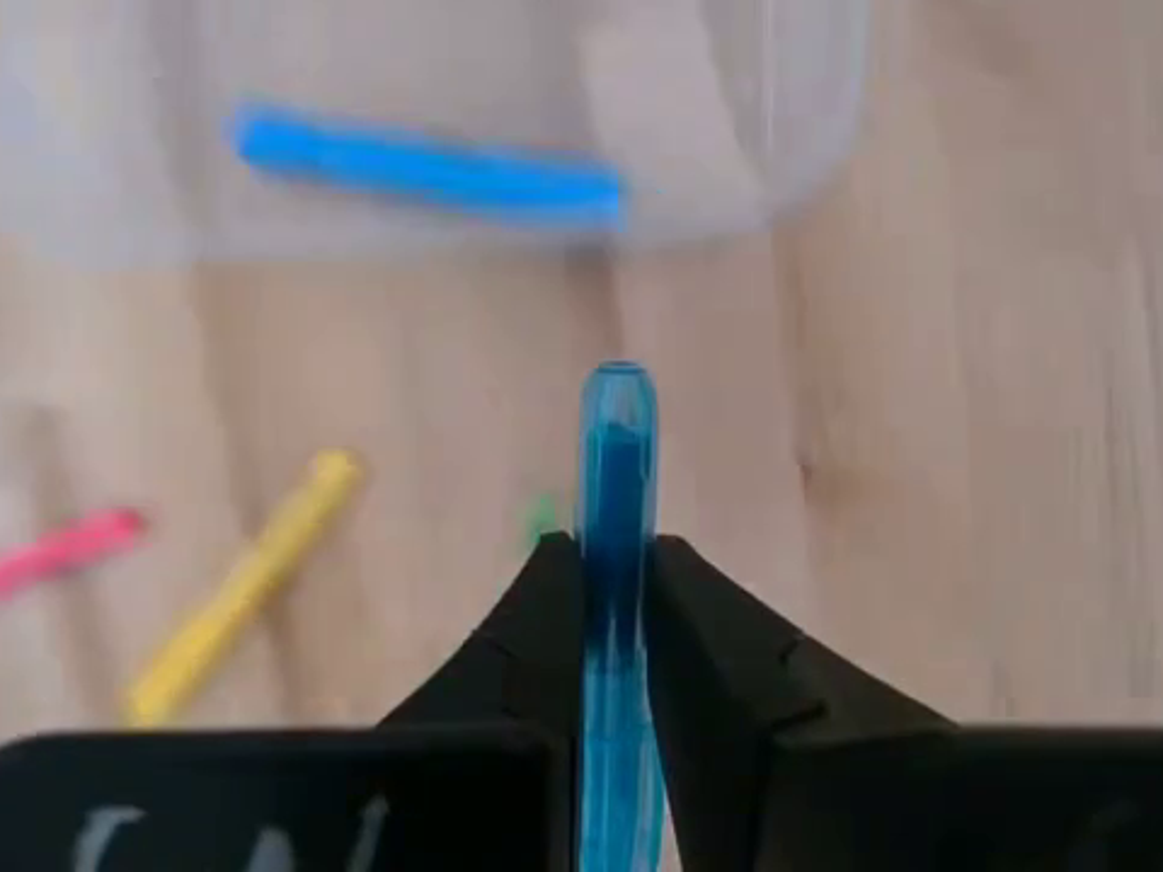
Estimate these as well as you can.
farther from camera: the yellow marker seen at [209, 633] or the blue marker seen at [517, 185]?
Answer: yellow marker
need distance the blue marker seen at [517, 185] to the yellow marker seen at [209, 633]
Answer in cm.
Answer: 18
